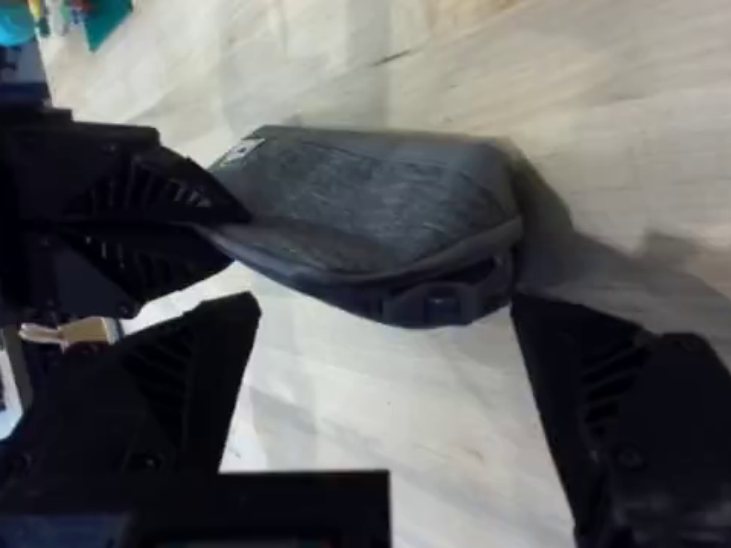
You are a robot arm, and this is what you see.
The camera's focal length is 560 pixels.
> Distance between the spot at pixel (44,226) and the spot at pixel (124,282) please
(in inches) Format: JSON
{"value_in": 1.6}
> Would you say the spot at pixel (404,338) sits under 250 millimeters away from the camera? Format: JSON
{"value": false}
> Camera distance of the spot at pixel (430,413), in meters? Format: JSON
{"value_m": 0.319}
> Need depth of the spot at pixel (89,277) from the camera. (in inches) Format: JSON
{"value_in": 10.3}
